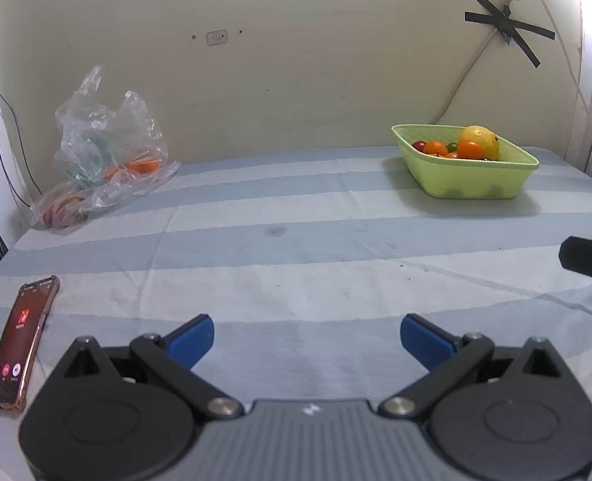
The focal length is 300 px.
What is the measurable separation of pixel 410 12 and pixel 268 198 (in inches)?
15.43

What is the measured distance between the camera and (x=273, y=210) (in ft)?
1.09

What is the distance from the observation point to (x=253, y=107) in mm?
466

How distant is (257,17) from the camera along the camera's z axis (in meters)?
0.37

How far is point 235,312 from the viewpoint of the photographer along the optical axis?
218 millimetres

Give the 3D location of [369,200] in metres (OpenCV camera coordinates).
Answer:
(0.083, -0.045, 0.326)

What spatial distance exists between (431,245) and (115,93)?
1.846 feet

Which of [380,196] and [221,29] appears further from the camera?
[221,29]

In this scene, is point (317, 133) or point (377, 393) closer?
point (377, 393)

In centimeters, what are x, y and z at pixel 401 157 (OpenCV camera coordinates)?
(16.7, -13.5, 44.3)

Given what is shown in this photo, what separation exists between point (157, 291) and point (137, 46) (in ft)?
1.43

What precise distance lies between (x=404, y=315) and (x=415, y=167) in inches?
7.77

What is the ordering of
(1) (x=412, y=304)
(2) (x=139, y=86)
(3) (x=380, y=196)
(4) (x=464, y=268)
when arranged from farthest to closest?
(2) (x=139, y=86) > (3) (x=380, y=196) > (4) (x=464, y=268) > (1) (x=412, y=304)

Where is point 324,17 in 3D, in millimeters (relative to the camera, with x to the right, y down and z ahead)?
(40, -354, 373)

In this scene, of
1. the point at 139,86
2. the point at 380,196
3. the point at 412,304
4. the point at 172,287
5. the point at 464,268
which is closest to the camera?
the point at 412,304

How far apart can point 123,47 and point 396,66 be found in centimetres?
47.9

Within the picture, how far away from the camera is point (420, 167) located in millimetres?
306

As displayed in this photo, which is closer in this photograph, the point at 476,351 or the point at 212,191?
the point at 476,351

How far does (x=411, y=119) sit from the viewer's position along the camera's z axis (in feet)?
1.56

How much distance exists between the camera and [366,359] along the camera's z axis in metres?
0.17

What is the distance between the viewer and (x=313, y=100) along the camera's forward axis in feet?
1.51

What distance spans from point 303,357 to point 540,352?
14.3cm

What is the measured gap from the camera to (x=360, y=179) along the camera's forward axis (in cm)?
37.3
